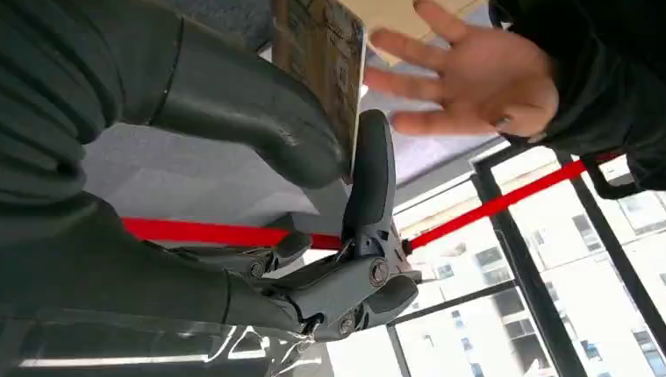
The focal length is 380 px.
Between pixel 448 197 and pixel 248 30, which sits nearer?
pixel 248 30

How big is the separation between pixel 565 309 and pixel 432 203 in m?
1.506

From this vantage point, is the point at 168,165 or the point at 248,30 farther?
the point at 168,165

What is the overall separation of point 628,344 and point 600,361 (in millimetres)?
239

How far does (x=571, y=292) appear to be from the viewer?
2.973m

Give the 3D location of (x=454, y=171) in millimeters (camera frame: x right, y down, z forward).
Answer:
(1147, -161, 3518)

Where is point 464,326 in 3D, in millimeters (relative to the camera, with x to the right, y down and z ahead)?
(1236, 1297, 3491)

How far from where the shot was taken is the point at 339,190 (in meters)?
1.272

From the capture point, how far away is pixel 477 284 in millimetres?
3506

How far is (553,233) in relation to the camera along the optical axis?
10.332 ft

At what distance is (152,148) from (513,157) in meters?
3.088

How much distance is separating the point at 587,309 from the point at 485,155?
1.521 m

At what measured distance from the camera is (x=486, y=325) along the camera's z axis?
3.383 meters

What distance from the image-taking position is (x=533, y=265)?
3.140 m

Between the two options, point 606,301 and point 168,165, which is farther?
point 606,301

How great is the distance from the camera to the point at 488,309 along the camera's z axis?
3399mm

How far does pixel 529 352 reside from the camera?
3128 mm

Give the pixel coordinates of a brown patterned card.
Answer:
(320,55)
